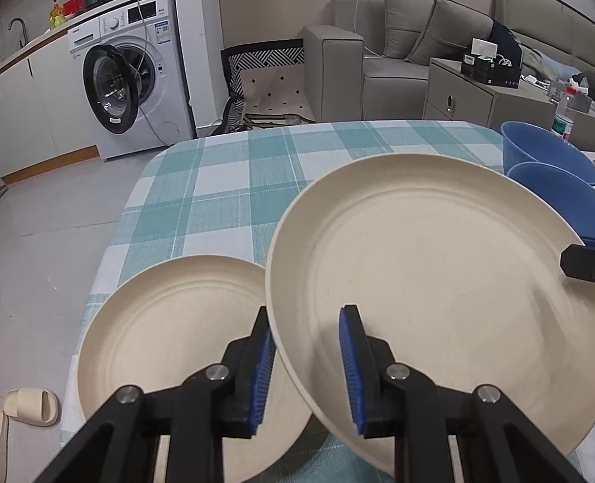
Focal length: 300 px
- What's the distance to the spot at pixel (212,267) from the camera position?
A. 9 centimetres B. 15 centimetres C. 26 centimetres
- C
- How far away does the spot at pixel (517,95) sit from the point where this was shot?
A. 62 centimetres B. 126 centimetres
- A
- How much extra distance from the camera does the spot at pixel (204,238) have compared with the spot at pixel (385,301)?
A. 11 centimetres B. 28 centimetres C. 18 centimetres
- C
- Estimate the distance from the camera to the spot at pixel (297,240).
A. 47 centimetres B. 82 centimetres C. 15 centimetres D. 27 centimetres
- C
